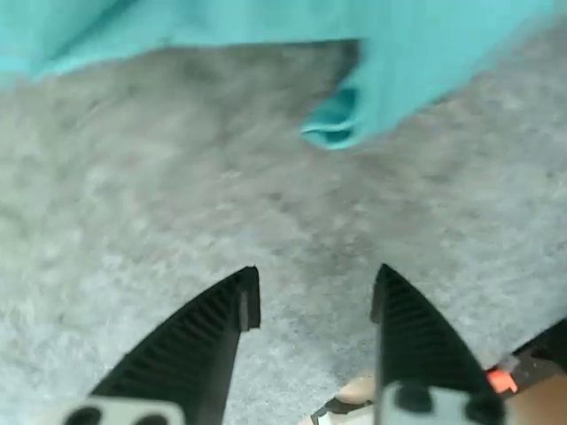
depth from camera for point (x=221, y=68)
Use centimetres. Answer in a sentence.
From the viewpoint of this photo, point (x=221, y=68) is 14.2 centimetres away.
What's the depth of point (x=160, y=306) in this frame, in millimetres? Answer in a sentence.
The estimated depth of point (x=160, y=306) from the camera is 197 millimetres.
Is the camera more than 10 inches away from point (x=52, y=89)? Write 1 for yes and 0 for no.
0
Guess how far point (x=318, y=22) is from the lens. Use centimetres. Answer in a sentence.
The distance from the camera to point (x=318, y=22) is 12.8 centimetres.
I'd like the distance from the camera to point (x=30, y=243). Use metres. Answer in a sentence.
Looking through the camera, point (x=30, y=243) is about 0.173 metres away.
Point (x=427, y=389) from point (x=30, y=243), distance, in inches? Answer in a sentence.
The actual distance between point (x=427, y=389) and point (x=30, y=243) is close to 6.6 inches.
